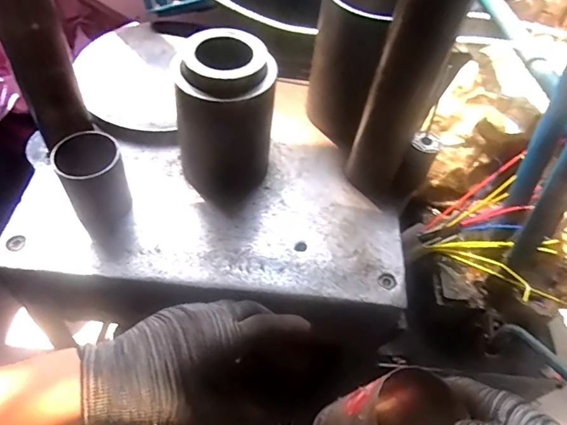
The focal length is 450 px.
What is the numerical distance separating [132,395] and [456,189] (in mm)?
564

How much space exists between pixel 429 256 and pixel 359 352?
169 mm

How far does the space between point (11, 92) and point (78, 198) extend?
35.8cm

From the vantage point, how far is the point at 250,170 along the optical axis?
55.0 centimetres

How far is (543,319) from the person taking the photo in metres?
0.60

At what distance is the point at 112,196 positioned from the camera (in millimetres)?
515

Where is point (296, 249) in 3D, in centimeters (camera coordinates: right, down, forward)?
(1.5, 4.4, 52.6)

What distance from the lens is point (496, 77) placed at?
718mm

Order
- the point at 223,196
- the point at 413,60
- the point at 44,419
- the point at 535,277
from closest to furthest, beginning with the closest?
the point at 44,419 → the point at 413,60 → the point at 223,196 → the point at 535,277

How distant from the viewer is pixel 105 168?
0.46 m

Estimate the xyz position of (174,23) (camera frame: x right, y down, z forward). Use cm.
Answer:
(-17.8, -30.7, 71.9)

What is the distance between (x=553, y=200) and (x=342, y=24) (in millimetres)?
315

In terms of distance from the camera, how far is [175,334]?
1.129ft

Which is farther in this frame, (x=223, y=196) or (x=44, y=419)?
(x=223, y=196)

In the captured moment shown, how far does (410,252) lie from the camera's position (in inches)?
24.87

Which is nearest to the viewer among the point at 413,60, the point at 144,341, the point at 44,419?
the point at 44,419

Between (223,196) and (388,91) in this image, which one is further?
(223,196)

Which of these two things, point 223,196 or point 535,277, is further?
point 535,277

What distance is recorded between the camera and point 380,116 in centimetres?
50.5

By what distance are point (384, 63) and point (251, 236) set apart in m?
0.24

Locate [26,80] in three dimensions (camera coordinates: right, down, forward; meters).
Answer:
(-0.290, -0.149, 0.493)

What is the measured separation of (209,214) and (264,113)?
0.454ft

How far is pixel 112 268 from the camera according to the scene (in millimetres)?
490
